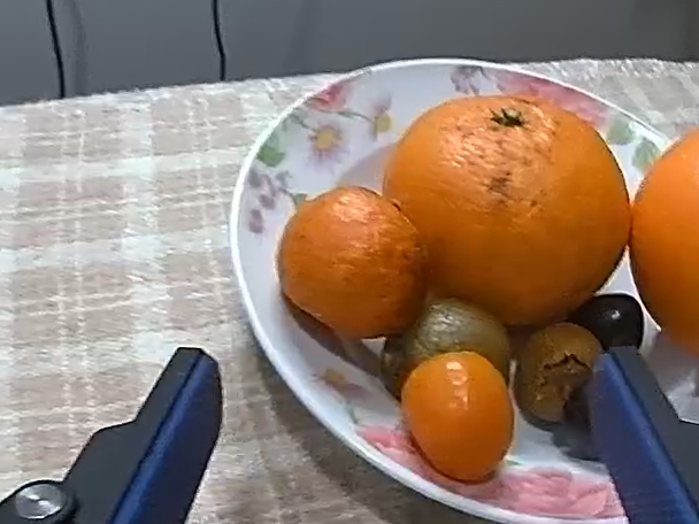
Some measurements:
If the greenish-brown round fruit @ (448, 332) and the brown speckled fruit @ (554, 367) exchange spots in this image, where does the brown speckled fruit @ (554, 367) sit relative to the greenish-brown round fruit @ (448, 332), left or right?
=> left
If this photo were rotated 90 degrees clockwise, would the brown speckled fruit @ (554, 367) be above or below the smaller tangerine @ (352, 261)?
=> below
